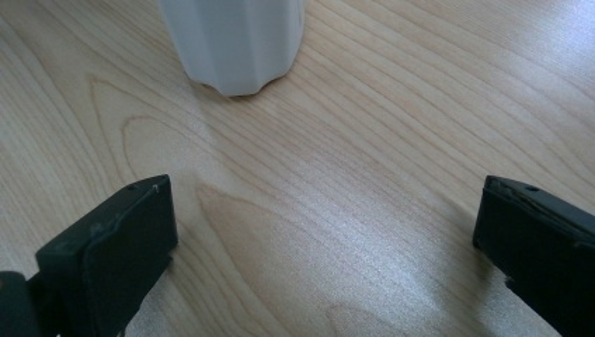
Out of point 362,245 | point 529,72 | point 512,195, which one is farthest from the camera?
point 529,72

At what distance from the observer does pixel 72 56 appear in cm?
13.4

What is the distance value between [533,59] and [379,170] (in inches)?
3.54

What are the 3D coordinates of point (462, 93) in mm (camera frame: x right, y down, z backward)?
(67, -30, -122)

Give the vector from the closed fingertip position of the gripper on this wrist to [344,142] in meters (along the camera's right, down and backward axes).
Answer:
(0.009, -0.016, 0.000)

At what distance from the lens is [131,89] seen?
0.12 m

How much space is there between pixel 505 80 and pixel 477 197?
5.7 centimetres

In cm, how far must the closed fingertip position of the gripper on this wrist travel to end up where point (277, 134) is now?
2.5

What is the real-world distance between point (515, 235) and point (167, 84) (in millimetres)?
128

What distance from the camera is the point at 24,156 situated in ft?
0.36

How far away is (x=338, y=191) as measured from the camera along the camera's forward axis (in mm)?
104

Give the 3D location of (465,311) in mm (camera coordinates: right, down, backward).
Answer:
(49, 41, -87)

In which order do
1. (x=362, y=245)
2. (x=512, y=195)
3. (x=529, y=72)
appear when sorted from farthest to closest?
(x=529, y=72), (x=362, y=245), (x=512, y=195)

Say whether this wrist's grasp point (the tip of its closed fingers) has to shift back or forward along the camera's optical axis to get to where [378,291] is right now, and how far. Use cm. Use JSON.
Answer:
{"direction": "back", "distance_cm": 2.2}

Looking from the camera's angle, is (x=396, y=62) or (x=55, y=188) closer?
(x=55, y=188)

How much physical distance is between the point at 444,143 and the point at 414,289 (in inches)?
2.11

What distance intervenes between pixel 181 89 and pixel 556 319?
0.440 ft

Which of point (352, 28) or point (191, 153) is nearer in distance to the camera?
point (191, 153)

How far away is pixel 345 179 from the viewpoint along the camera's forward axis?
4.17 inches

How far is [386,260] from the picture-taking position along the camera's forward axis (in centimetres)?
9.4

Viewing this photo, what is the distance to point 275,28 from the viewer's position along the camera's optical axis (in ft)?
0.34

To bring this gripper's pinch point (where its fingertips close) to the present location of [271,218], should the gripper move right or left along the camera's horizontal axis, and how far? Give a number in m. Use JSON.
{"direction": "left", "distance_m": 0.017}

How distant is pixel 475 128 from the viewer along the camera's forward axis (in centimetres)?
11.5

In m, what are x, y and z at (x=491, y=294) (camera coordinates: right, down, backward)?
(0.057, 0.037, -0.089)

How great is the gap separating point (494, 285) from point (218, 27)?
11.5 cm

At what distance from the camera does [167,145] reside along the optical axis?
11.3cm

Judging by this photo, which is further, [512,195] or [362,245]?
[362,245]
